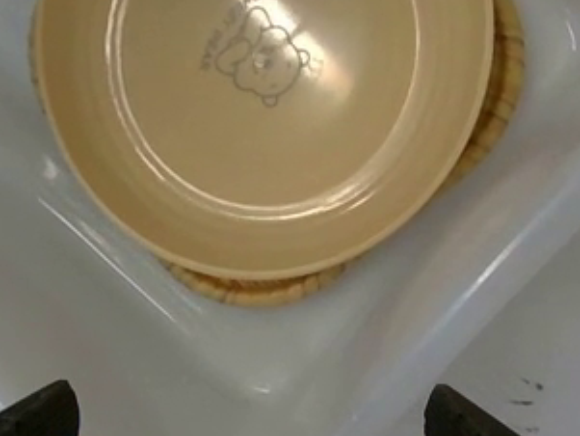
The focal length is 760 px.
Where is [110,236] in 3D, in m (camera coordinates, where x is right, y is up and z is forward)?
(-0.095, -0.010, 0.399)

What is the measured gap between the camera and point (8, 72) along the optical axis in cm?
40.6

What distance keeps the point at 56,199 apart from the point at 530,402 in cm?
26.6

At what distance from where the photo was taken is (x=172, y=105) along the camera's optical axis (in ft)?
1.18

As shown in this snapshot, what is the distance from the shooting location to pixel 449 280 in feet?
0.85

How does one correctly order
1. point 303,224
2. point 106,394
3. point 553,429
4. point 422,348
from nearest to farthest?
point 422,348 → point 106,394 → point 303,224 → point 553,429

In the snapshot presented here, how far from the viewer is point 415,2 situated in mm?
331

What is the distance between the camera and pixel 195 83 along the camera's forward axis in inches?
14.12

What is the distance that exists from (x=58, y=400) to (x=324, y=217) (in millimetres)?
221

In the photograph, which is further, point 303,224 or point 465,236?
point 303,224

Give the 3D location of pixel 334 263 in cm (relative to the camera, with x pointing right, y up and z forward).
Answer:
(1.9, -2.0, 32.9)

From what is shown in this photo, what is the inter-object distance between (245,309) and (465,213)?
0.13 metres

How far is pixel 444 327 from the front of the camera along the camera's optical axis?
0.25m

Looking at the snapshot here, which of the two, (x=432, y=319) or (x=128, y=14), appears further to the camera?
(x=128, y=14)

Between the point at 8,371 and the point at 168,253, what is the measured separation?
3.44 inches

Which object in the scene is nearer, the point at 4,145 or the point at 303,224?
the point at 303,224

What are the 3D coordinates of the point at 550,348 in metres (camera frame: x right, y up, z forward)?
(0.128, -0.064, 0.368)

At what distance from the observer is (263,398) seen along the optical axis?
389 millimetres

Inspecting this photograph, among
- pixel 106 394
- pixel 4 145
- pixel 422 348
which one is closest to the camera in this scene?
pixel 422 348

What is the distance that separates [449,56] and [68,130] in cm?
17.4

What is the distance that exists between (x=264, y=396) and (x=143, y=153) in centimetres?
13.8

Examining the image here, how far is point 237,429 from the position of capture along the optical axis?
1.164 feet

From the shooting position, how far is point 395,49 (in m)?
0.34
